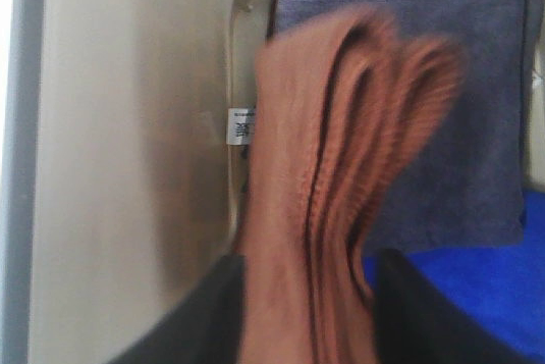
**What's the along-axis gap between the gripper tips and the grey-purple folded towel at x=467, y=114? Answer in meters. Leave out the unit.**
0.190

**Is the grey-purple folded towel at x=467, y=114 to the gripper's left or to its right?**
right

